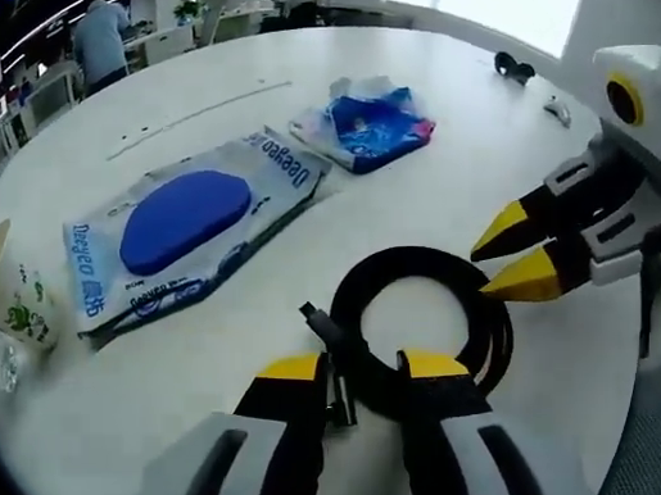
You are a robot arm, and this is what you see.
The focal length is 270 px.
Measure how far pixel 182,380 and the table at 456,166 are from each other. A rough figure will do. about 289 mm
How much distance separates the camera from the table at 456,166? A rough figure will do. about 246 mm
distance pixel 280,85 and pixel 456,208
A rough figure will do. about 321 mm
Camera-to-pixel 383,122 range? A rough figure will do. about 262 mm
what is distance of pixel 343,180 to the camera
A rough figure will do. about 221 mm
